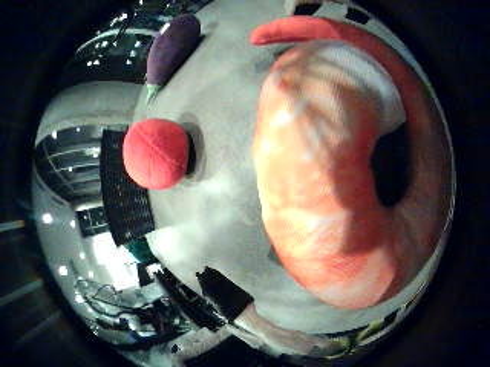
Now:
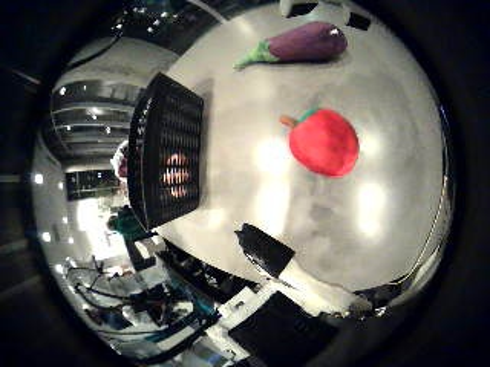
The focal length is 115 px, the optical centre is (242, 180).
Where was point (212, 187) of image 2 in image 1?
[153, 208]
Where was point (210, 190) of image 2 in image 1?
[153, 211]
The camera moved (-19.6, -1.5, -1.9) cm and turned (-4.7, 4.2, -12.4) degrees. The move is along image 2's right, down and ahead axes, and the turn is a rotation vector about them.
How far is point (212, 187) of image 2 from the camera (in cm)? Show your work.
In image 1: (153, 208)
Lens distortion: too large to triangulate
Depth ≈ 25.9 cm
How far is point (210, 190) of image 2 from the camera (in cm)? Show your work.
In image 1: (153, 211)
Lens distortion: too large to triangulate
Depth ≈ 26.2 cm
